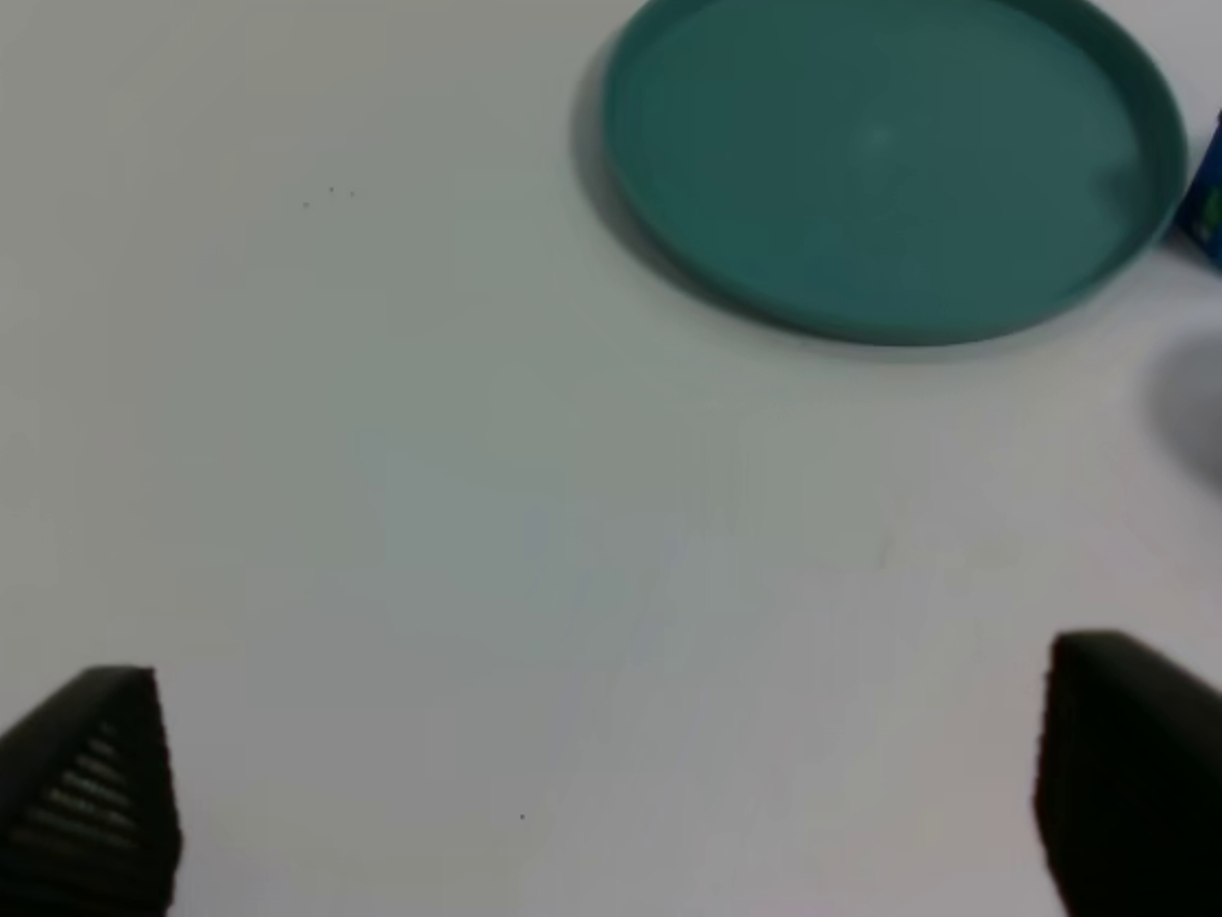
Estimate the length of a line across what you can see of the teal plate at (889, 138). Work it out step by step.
Real size: about 20.0 cm
Edge pixels: (604, 140), (1183, 140)
Size in pixels = 1183 - 604 = 579 px
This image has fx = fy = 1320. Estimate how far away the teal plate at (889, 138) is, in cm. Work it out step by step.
Depth = focal length * real size / size in pixels = 1320 * 20.0 / 579 = 45.6 cm
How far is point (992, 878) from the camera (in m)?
0.310
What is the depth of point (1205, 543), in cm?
37.0
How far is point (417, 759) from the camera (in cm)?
33.2
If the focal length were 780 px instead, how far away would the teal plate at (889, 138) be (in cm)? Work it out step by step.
Depth = focal length * real size / size in pixels = 780 * 20.0 / 579 = 26.9 cm
